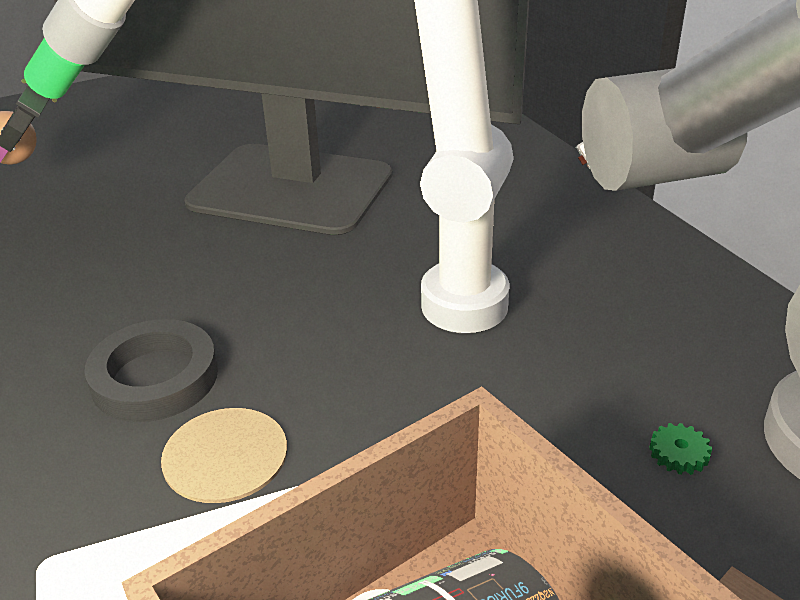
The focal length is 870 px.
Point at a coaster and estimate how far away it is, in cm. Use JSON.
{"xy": [224, 455], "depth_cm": 71.4}
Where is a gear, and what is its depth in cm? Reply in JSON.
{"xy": [680, 448], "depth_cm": 69.8}
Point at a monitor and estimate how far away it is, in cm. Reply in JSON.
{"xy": [296, 74], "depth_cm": 97.2}
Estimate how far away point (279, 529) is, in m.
0.521
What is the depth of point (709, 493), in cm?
67.4
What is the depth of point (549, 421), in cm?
74.1
